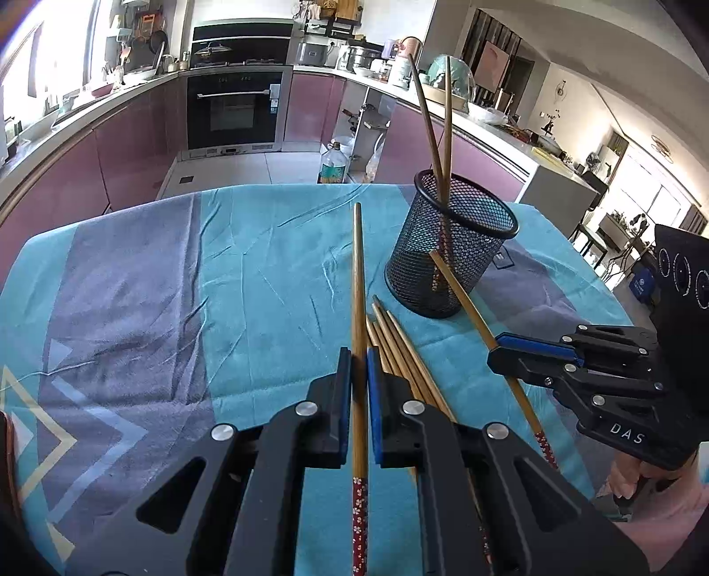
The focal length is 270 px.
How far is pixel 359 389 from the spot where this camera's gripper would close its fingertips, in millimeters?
20

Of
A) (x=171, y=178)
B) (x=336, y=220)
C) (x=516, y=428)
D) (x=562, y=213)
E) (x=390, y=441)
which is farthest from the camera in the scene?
(x=171, y=178)

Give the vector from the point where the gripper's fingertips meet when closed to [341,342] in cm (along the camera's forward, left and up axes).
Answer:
(6.5, 1.1, -0.6)

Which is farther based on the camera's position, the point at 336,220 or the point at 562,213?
the point at 562,213

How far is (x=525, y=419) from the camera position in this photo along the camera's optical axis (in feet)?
0.572

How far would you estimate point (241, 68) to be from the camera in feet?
4.624

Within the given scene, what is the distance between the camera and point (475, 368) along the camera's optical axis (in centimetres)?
20.3

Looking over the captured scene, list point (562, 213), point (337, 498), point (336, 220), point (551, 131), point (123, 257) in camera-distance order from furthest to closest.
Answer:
point (551, 131), point (562, 213), point (336, 220), point (123, 257), point (337, 498)

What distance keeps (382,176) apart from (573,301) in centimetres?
124.9

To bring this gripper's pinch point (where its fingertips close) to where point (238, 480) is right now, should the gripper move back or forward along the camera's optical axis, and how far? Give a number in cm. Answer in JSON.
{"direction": "back", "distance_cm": 7.3}

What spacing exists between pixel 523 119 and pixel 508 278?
4.845 metres

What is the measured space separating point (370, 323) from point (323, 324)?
3.7cm

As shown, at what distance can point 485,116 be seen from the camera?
0.852 meters

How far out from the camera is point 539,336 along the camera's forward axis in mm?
241

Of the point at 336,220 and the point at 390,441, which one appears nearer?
the point at 390,441

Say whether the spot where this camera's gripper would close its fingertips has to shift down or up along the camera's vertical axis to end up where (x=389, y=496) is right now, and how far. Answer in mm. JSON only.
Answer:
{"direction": "down", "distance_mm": 90}

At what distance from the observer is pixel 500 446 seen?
5.9 centimetres

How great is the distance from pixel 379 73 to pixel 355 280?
1.901 metres

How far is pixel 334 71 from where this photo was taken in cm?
162.0

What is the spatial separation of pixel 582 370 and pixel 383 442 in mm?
115

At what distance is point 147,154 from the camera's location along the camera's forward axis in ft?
3.447

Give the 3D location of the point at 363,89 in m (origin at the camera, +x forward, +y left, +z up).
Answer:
(1.431, -0.041, 1.274)

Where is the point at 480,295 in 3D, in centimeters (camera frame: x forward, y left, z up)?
(26.5, -12.9, -1.0)

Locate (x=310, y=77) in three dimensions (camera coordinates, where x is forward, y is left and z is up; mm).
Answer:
(1665, 366, 1643)

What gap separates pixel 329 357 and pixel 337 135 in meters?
2.051

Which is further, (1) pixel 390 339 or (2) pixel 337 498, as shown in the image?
(1) pixel 390 339

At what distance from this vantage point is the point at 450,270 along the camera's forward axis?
0.577 feet
